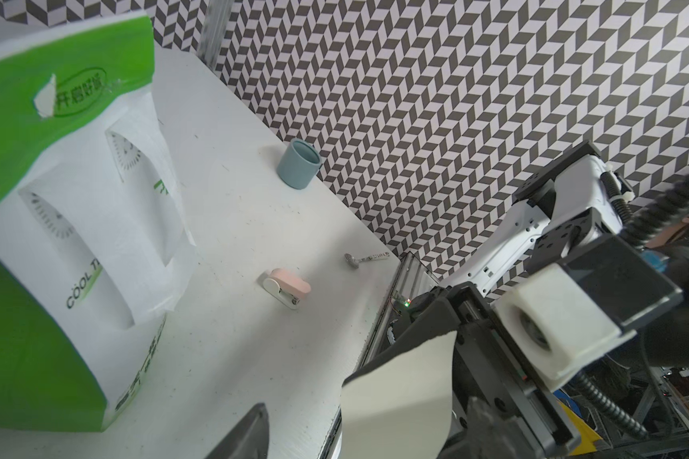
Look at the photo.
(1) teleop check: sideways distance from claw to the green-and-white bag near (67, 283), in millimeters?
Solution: Relative to the jaws, the side-to-side position of the green-and-white bag near (67, 283) is 139 millimeters to the left.
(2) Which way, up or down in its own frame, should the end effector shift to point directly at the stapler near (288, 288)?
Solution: For pointing at the stapler near (288, 288), the required vertical shift in the gripper frame is down.
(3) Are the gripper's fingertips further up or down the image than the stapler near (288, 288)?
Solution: The gripper's fingertips are further down in the image.
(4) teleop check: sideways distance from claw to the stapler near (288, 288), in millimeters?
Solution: Relative to the jaws, the side-to-side position of the stapler near (288, 288) is 100 millimeters to the left.
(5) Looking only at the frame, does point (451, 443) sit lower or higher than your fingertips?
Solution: Point (451, 443) is lower in the frame.
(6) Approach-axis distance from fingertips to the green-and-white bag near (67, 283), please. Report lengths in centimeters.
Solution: The remaining forward travel before the fingers are even with the green-and-white bag near (67, 283) is 4.8 centimeters.
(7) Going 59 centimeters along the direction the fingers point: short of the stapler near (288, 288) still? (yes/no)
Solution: no
